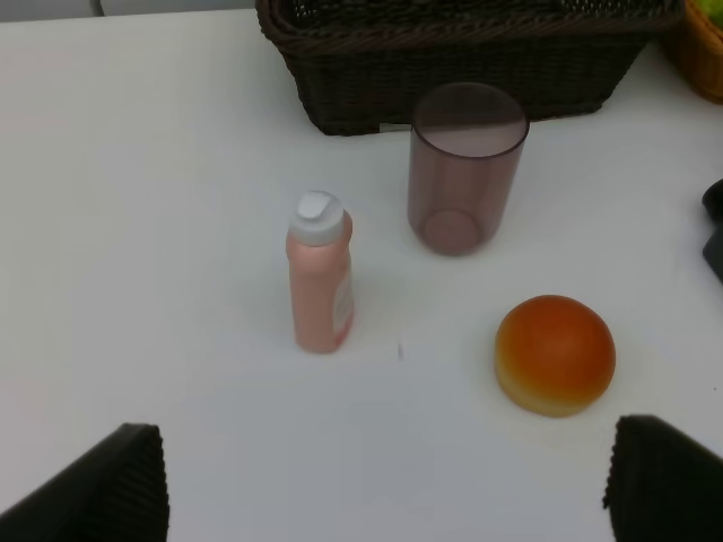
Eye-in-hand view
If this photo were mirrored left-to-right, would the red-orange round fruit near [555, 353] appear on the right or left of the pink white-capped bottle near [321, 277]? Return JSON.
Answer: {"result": "left"}
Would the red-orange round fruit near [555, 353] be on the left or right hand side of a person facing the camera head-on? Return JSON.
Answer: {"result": "left"}
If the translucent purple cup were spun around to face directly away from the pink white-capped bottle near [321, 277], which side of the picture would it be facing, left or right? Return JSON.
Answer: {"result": "right"}
